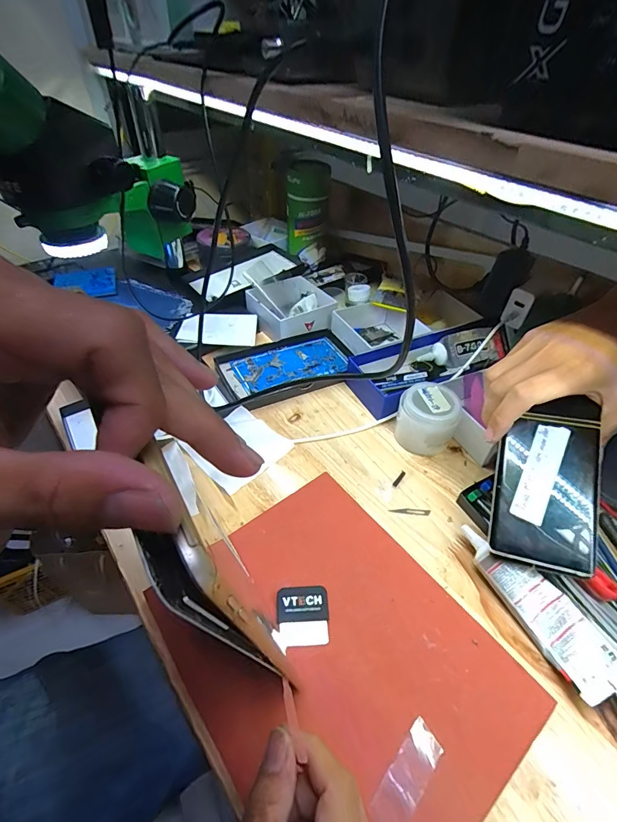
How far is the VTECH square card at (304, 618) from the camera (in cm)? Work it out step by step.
Edges: (301, 586), (301, 647)
True size ~ 4.7 cm
Apparent size = 647 - 586 = 61 px
Focal length ~ 400 px
Depth = focal length * true size / apparent size = 400 * 4.7 / 61 = 30.8 cm
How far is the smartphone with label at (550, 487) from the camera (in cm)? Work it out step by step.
Edges: (556, 399), (544, 570)
True size ~ 13.9 cm
Apparent size = sqrt((556 - 544)**2 + (570 - 399)**2) = 171 px
Depth = focal length * true size / apparent size = 400 * 13.9 / 171 = 32.5 cm
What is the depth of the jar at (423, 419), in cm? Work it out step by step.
Edges: (428, 382), (428, 456)
True size ~ 8.1 cm
Apparent size = 456 - 382 = 74 px
Depth = focal length * true size / apparent size = 400 * 8.1 / 74 = 43.8 cm
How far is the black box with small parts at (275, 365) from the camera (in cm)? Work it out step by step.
Edges: (219, 388), (350, 354)
True size ~ 18.1 cm
Apparent size = sqrt((350 - 219)**2 + (388 - 354)**2) = 135 px
Depth = focal length * true size / apparent size = 400 * 18.1 / 135 = 53.6 cm
